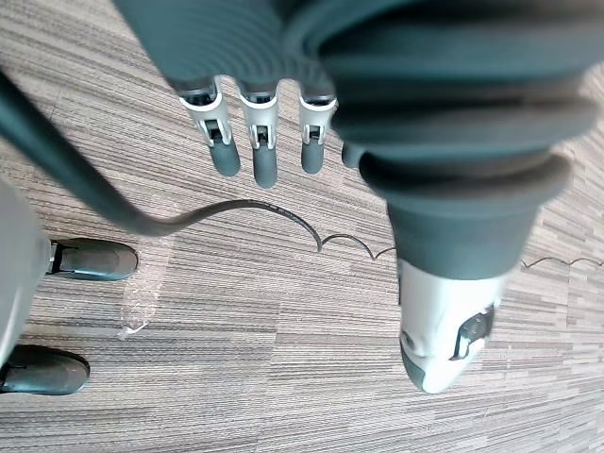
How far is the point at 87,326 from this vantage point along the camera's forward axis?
50.0 cm

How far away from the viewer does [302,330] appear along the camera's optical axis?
69.8 cm

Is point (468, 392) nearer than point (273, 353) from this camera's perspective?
No

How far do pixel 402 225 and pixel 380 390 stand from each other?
884 mm

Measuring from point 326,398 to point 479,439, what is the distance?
2.326 feet

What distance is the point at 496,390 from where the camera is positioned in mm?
1073

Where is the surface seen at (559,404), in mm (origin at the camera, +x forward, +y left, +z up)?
(1315, -1162, -791)

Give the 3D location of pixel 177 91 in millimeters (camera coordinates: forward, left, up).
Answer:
(92, 42, 46)

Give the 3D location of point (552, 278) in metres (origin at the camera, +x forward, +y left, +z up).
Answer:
(1.303, -1.109, -0.203)

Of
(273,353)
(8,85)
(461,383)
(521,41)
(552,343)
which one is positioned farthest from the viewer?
(552,343)

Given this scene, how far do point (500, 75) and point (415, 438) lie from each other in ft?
3.576

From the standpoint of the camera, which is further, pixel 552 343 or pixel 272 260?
pixel 552 343

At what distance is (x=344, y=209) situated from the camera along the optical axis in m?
0.761

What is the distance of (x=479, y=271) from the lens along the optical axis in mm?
66

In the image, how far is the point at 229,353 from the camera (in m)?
0.615

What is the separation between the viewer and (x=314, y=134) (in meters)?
0.151

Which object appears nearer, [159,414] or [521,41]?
[521,41]

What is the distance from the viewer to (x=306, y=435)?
70.0cm

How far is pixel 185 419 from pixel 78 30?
744mm

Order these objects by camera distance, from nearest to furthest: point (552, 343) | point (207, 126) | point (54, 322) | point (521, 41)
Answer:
point (521, 41) < point (207, 126) < point (54, 322) < point (552, 343)

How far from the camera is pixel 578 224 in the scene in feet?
4.738

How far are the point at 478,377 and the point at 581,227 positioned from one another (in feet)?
3.487

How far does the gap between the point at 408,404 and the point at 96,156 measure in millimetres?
998
